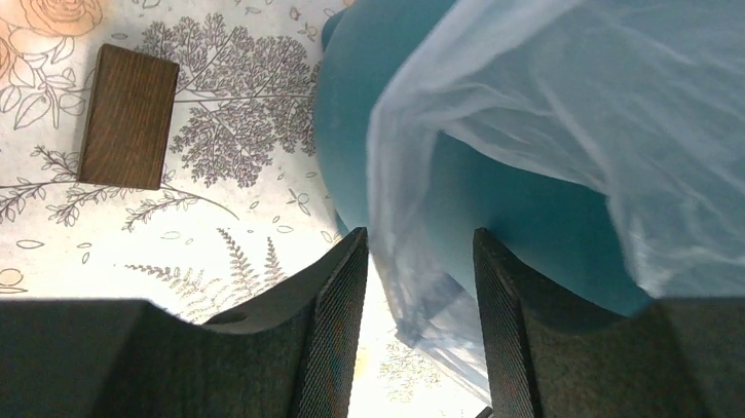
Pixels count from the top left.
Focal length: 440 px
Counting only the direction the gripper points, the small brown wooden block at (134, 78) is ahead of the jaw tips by 7 cm.
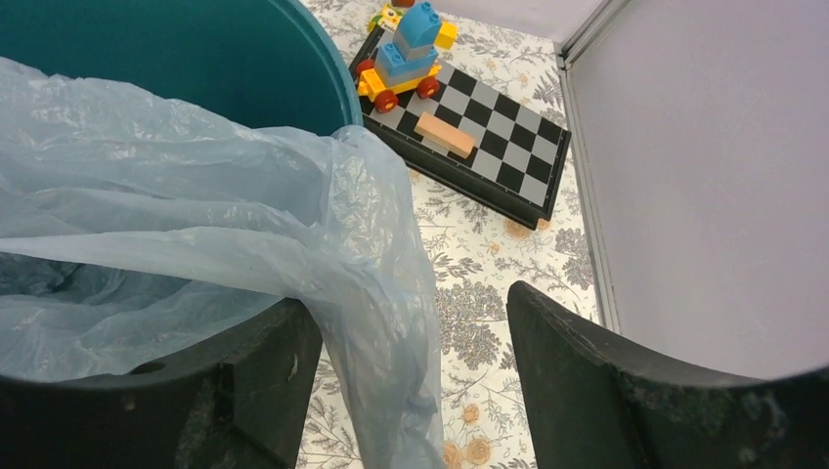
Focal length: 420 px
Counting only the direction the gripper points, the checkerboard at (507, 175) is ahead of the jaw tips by 34 cm.
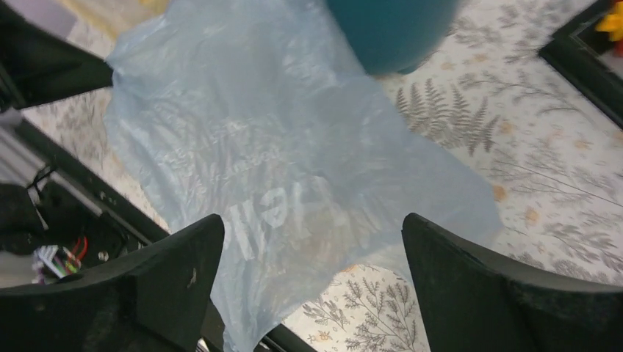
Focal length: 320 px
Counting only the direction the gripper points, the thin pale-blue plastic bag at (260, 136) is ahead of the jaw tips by 12 cm.
